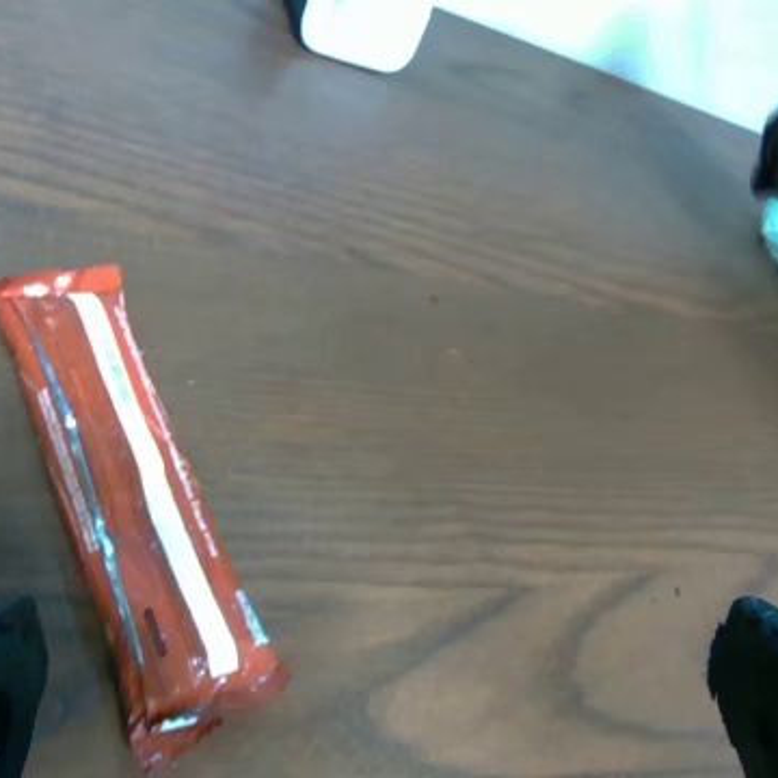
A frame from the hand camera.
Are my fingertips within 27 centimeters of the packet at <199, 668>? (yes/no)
yes
